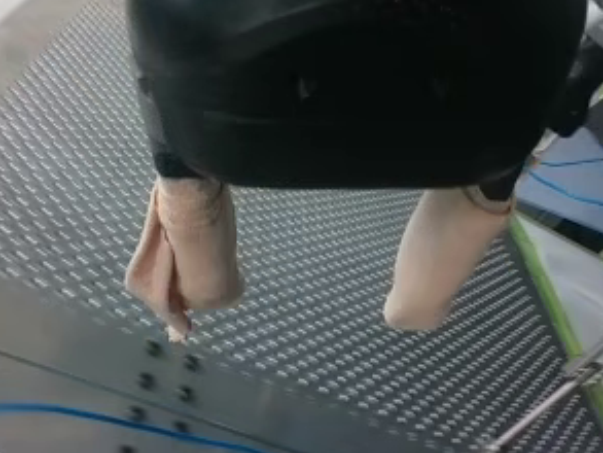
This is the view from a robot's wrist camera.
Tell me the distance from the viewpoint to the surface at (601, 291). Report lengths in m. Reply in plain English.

The z-distance from the camera to the surface at (601, 291) is 1.100 metres.

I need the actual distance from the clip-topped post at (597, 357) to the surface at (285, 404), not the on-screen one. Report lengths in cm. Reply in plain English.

In the real scene, the clip-topped post at (597, 357) and the surface at (285, 404) are separated by 25.7 centimetres, point to point.

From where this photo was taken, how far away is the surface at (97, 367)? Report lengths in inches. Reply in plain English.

The camera is separated from the surface at (97, 367) by 16.3 inches.

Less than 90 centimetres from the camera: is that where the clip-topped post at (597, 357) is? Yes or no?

Yes

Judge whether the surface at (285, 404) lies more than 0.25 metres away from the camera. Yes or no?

Yes

